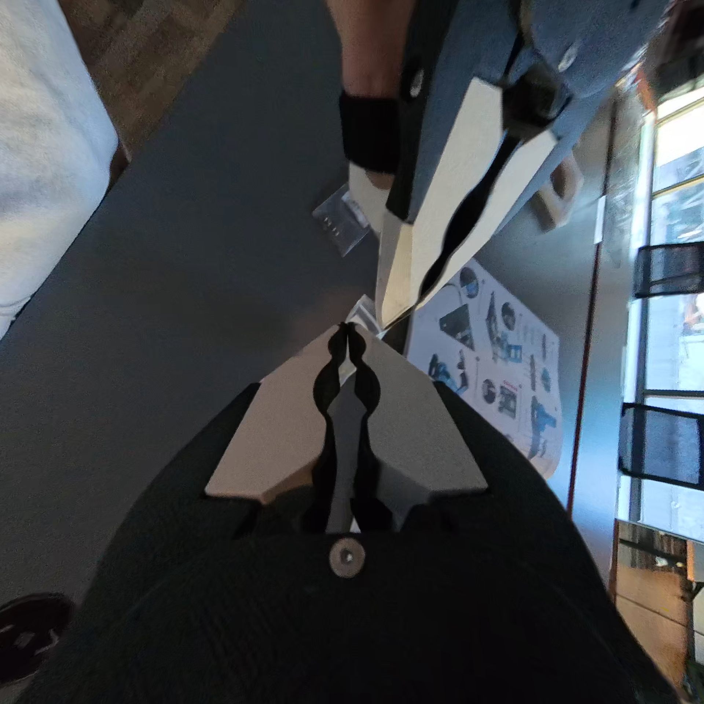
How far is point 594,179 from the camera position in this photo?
1.822 ft

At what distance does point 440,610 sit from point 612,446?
0.67 meters

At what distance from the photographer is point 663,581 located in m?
2.27

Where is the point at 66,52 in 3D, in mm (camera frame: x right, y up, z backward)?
(-105, 110, -108)

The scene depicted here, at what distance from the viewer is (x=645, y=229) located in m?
3.32

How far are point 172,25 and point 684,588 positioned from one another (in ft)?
15.84

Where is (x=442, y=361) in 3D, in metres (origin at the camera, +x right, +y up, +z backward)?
(0.083, -0.009, -0.272)

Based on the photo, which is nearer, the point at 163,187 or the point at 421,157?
the point at 421,157

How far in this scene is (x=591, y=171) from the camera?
547 mm

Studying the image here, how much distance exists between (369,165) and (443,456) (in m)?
0.11

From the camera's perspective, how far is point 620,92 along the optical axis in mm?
660

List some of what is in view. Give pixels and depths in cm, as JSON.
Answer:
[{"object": "bag", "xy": [361, 314], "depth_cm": 17.0}]

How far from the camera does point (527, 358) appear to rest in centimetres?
37.1

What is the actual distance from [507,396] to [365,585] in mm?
326

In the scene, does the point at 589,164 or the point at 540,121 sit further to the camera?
the point at 589,164

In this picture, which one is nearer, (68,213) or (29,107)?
(29,107)

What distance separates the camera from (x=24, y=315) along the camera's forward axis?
135mm

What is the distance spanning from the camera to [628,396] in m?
2.77
